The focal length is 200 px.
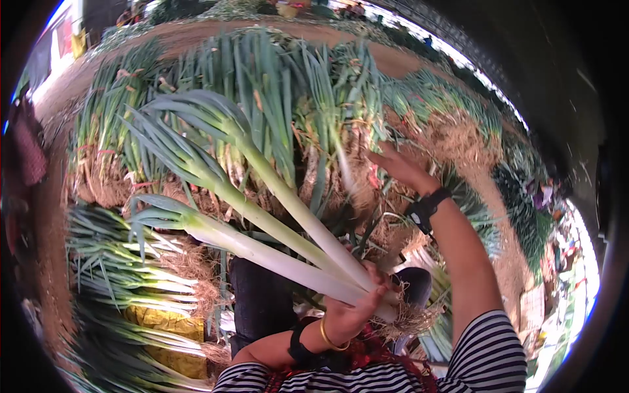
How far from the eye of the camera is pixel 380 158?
14.73 inches

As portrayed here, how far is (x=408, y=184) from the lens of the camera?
0.341 meters

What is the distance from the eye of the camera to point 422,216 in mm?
333

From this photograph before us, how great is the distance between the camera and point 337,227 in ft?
2.578

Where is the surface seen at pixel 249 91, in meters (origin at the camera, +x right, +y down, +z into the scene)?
(-0.222, -0.389, 0.691)

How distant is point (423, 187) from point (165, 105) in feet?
1.956

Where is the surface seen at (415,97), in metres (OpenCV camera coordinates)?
(1.156, -0.993, 1.738)

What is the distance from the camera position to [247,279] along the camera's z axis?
1.217ft

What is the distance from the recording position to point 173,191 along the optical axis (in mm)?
663

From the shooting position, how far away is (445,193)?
0.953 feet

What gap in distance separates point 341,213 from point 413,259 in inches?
15.06

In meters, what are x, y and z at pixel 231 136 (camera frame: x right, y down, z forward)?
(-0.117, -0.086, 0.291)

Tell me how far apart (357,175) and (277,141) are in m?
0.348

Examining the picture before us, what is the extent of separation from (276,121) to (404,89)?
6.393 feet

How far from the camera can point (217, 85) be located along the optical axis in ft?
2.390

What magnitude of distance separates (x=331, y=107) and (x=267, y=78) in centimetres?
28.3

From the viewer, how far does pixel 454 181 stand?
1448mm
